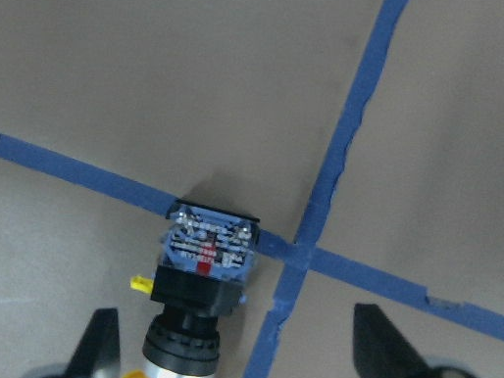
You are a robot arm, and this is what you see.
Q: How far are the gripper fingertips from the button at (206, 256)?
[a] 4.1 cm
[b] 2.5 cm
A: b
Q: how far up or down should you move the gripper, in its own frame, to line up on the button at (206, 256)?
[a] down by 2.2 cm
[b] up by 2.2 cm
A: b
